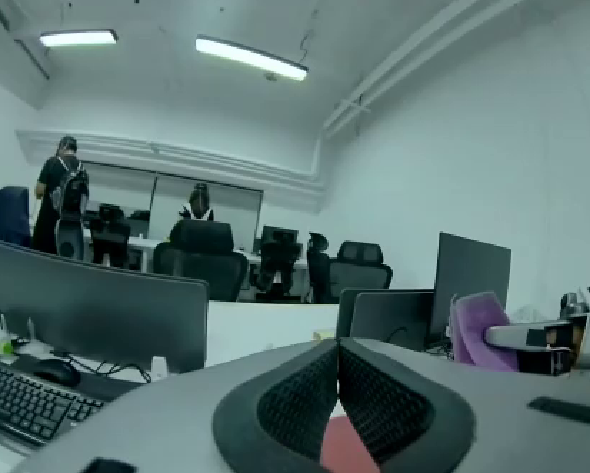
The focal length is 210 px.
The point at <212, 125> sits 10 feet from the camera.
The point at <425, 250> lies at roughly 5 feet from the camera.
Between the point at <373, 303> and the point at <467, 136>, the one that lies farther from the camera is the point at <467, 136>.
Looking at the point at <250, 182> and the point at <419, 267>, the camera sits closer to the point at <419, 267>.
